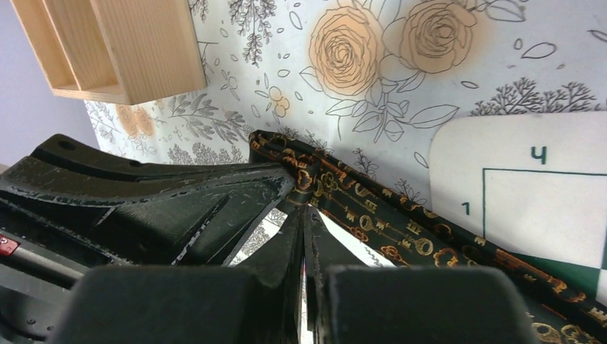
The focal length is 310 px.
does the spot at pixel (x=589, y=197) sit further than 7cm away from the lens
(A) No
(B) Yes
(B) Yes

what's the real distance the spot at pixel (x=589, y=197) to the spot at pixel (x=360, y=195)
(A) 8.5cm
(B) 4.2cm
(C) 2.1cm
(A) 8.5cm

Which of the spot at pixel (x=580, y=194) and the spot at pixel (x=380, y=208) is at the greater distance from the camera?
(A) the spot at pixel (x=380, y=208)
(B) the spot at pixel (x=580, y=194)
(A) the spot at pixel (x=380, y=208)

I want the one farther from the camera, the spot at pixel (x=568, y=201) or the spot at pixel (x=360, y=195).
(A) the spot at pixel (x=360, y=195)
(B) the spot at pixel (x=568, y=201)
(A) the spot at pixel (x=360, y=195)

